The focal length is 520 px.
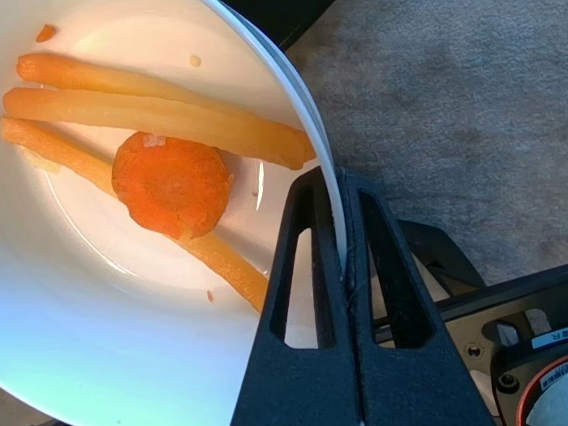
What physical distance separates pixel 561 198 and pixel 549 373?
1.831 ft

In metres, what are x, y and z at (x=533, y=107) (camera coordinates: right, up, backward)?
(0.340, 0.144, -0.701)

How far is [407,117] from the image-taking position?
75.0 cm

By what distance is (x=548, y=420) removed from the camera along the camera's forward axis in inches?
9.33

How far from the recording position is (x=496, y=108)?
0.71 metres

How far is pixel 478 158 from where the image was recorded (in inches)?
29.50

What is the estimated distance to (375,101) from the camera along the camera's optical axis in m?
0.75

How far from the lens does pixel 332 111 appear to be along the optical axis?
2.549ft

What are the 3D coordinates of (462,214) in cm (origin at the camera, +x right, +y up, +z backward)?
(27.1, -0.2, -78.8)

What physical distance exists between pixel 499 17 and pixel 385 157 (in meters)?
0.24

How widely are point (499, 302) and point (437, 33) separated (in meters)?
0.51

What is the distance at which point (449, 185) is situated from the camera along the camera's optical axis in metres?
0.78

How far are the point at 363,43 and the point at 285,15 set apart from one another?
0.43 m

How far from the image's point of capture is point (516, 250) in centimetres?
78.8

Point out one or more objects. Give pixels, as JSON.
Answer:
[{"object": "scraps", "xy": [169, 181]}]
